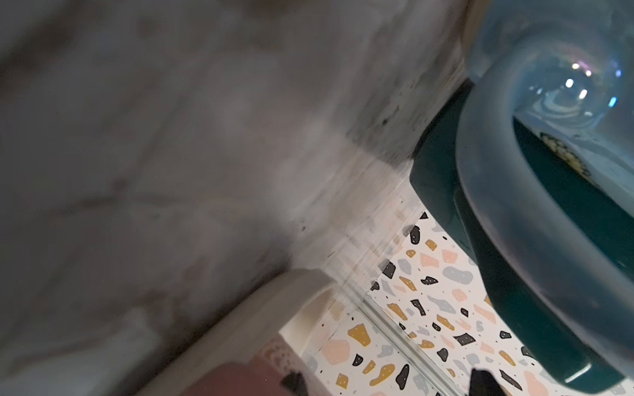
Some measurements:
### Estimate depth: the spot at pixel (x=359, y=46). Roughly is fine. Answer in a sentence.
In this image, the depth of the spot at pixel (x=359, y=46) is roughly 7 cm.

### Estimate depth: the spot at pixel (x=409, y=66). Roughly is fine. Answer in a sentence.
In this image, the depth of the spot at pixel (x=409, y=66) is roughly 9 cm.

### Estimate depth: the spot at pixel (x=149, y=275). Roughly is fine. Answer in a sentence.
In this image, the depth of the spot at pixel (x=149, y=275) is roughly 7 cm.

